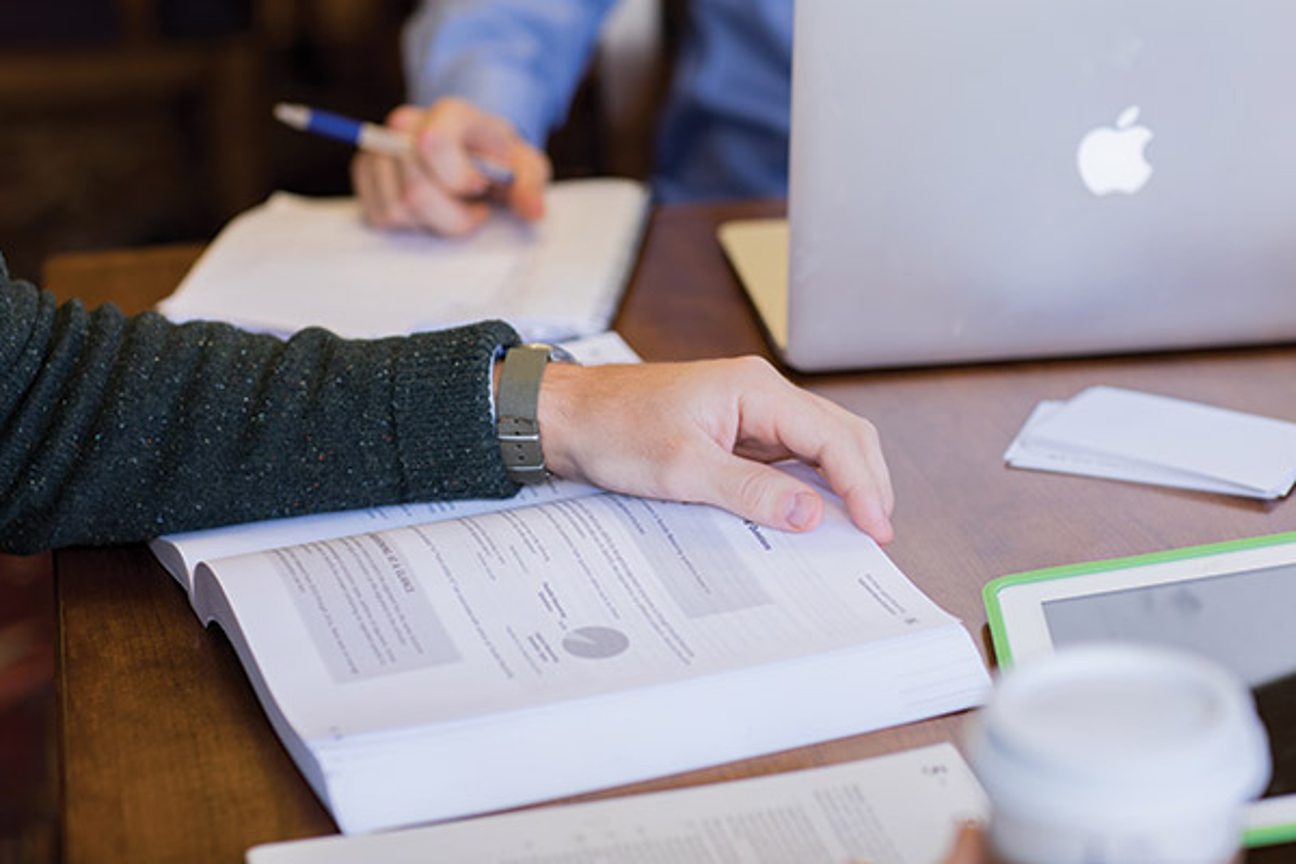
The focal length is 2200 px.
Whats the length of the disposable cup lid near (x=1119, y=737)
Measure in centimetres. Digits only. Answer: 8.0
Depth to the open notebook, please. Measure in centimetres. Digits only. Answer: 120.7
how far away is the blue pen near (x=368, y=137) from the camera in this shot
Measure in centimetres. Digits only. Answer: 127.2
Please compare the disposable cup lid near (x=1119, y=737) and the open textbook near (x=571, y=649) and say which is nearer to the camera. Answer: disposable cup lid
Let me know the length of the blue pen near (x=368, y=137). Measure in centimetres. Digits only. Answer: 14.2
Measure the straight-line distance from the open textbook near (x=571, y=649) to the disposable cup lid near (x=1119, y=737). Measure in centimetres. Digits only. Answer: 28.0
